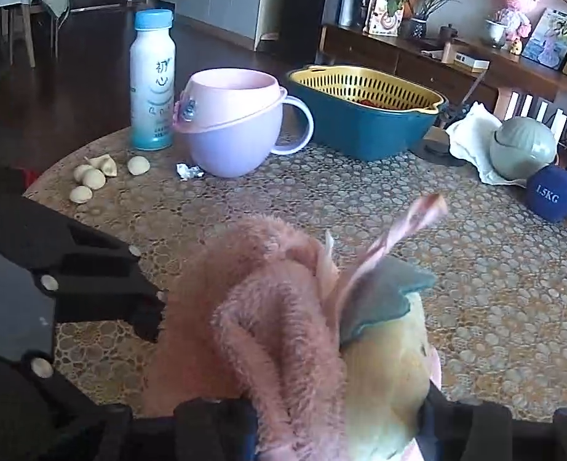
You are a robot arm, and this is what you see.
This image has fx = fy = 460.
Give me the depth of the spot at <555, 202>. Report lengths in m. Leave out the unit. 0.446
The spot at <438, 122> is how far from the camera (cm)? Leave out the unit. 55.6
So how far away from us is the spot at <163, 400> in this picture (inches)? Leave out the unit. 5.3
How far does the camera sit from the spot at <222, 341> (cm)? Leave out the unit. 11.2
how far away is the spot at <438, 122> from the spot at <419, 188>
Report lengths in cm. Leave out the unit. 12.6
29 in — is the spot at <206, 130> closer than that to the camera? yep
